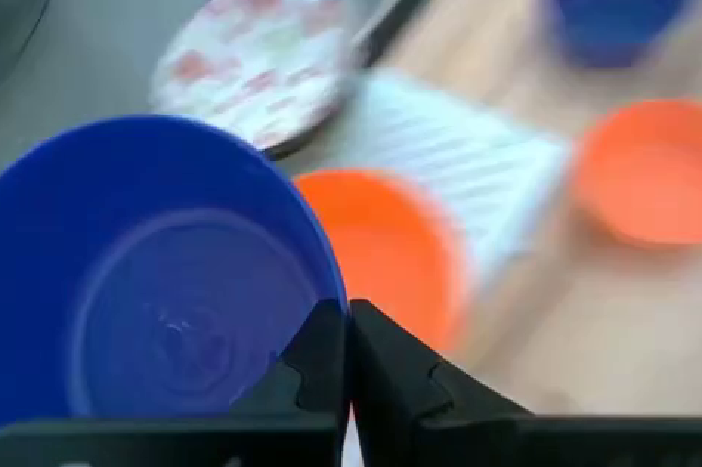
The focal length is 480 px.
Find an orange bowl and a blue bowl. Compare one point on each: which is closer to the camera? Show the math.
Orange bowl: at (670, 181), depth ≈ 38.2 cm
Blue bowl: at (138, 269), depth ≈ 15.6 cm
Depths: 15.6 < 38.2
Closer: blue bowl
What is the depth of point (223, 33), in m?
0.30
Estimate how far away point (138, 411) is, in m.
0.15
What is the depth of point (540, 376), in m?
0.36
